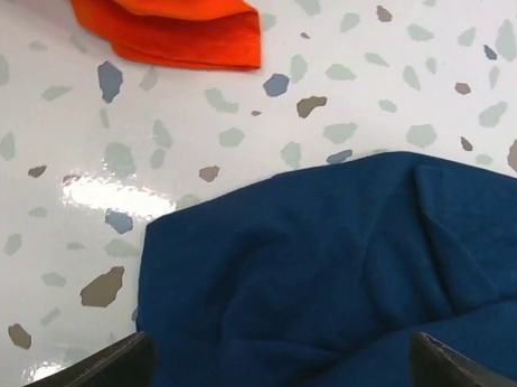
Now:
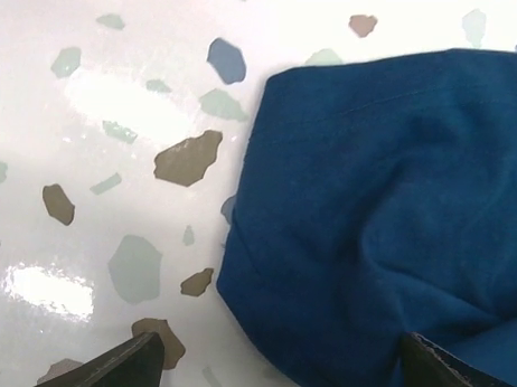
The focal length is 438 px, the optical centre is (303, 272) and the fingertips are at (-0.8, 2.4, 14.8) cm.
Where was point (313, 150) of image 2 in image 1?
[182, 268]
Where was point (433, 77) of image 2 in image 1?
[259, 201]
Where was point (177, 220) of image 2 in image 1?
[102, 331]
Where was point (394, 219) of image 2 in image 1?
[247, 303]
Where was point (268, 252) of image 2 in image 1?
[162, 341]
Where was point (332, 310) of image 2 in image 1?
[212, 375]
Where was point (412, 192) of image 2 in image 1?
[258, 282]
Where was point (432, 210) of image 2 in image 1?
[277, 291]
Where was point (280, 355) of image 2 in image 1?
out of view
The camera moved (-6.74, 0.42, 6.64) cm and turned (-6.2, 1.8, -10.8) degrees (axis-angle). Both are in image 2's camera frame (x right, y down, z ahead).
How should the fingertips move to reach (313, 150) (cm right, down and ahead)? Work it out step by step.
Match in image 1: (182, 268)
Lens distortion: small
Corrected for the turn = (182, 268) rotated by (6.2, -1.8, 10.8) degrees = (173, 196)
Disparity in x = 173 - 313 = -140 px
Pixels from centre = 173 - 303 = -130 px
Depth = (focal length · move right - pixels from centre · move ahead) / disparity = (438 · (-6.74) - (-130) · 6.64) / (-140) = (-2952.12 - (-863.2)) / (-140) = -2088.92 / (-140) = 14.9 cm
Right of the camera = (x - centre x) · depth / focal length = (313 - 303) · 14.9 / 438 = 0.3 cm
Down from the camera = (y - centre y) · depth / focal length = (150 - 272) · 14.9 / 438 = -4.2 cm
Offset = (right, down, depth) - fingertips = (0.3, -4.2, 14.9) - (-0.8, 2.4, 14.8) = (1.1, -6.6, 0.1) cm
Would closing now pinch that exact spot? no
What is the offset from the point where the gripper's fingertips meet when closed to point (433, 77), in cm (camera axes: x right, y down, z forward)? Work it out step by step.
Match in image 1: (259, 201)
Lens distortion: small
Corrected for the turn = (259, 201) rotated by (6.2, -1.8, 10.8) degrees = (263, 143)
Disparity in x = 263 - 433 = -170 px
Pixels from centre = 263 - 303 = -40 px
Depth = (focal length · move right - pixels from centre · move ahead) / disparity = (438 · (-6.74) - (-40) · 6.64) / (-170) = (-2952.12 - (-265.6)) / (-170) = -2686.52 / (-170) = 15.8 cm
Right of the camera = (x - centre x) · depth / focal length = (433 - 303) · 15.8 / 438 = 4.7 cm
Down from the camera = (y - centre y) · depth / focal length = (77 - 272) · 15.8 / 438 = -7.0 cm
Offset = (right, down, depth) - fingertips = (4.7, -7.0, 15.8) - (-0.8, 2.4, 14.8) = (5.5, -9.4, 1.0) cm
Would closing now pinch that exact spot? no
